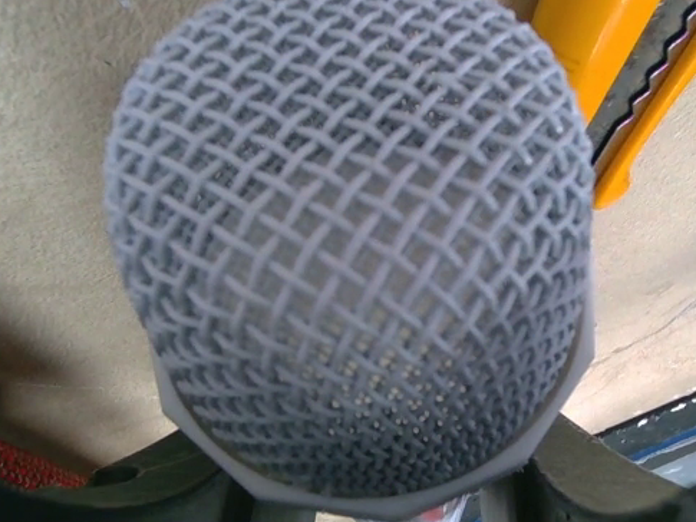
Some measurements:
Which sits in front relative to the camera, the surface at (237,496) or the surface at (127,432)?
the surface at (237,496)

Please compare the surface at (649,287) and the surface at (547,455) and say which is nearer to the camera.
the surface at (547,455)

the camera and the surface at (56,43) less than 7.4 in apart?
yep

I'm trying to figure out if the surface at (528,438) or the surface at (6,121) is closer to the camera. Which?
the surface at (528,438)

